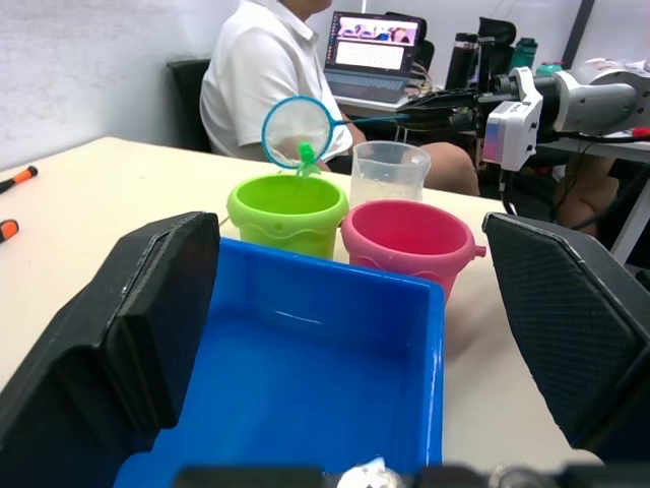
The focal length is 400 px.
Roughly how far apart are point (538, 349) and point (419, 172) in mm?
327

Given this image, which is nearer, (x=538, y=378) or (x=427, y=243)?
(x=538, y=378)

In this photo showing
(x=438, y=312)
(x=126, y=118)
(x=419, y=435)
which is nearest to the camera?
(x=419, y=435)

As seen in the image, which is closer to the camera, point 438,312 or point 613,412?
point 613,412

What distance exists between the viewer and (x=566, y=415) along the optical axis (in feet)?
0.23

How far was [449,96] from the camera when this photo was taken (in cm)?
34.7

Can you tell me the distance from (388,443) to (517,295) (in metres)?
0.19

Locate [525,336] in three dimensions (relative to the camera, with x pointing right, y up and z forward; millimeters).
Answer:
(42, -19, 81)

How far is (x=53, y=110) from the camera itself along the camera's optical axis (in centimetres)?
68.9

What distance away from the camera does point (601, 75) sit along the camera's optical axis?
0.32 m

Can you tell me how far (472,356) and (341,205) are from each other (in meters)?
0.17

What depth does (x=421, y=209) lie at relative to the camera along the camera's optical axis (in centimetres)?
34.7

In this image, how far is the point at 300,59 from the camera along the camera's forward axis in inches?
34.80

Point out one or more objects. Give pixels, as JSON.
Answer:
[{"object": "clear cup", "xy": [391, 173]}]

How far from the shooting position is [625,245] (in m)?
1.15

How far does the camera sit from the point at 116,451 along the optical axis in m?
0.06

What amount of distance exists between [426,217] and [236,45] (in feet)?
2.15

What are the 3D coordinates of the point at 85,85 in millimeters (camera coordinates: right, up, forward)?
(-445, 296, 736)
